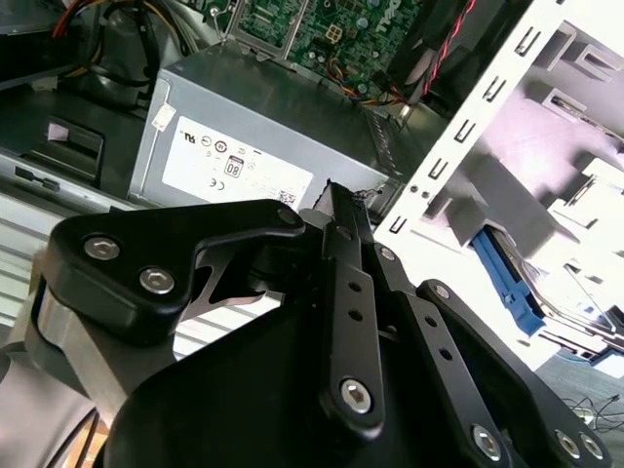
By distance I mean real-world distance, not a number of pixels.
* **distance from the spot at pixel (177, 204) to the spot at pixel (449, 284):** 0.34 m
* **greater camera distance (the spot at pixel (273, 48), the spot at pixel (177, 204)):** the spot at pixel (273, 48)
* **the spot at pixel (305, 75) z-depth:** 0.32 m
